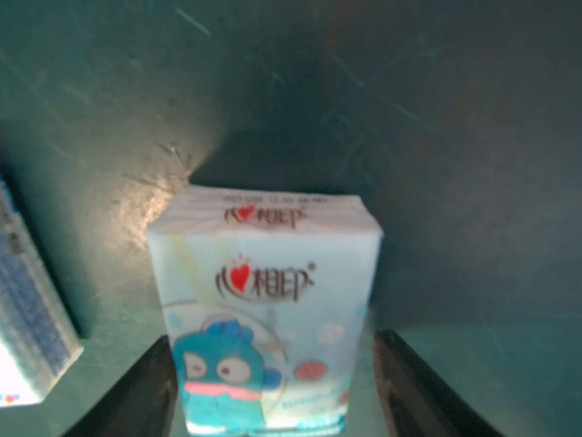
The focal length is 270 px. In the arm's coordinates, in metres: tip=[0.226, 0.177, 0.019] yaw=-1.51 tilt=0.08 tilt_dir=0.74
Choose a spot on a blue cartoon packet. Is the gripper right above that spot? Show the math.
Blue cartoon packet: at (261, 306)
Going straight down, the gripper lands at: (272, 355)
Gap right in the picture ≈ -0.002 m
Gap up in the picture ≈ 0.038 m
Picture right, in the arm's axes = (cos(yaw), sin(yaw)) = (cos(-1.51), sin(-1.51)) = (0.061, -0.998)
Picture up, in the arm's axes = (-sin(yaw), cos(yaw)) = (0.998, 0.061)
Move = gap right · picture right + gap up · picture up = -0.002 · (0.061, -0.998) + 0.038 · (0.998, 0.061) = (0.038, 0.004) m
Goal = tip + move = (0.226, 0.177) + (0.038, 0.004) = (0.264, 0.181) m
Distance to move = √(0.038² + 0.004²) = 0.038 m
Lined up (within 0.02 m)? 0.038 ≥ 0.02, so no
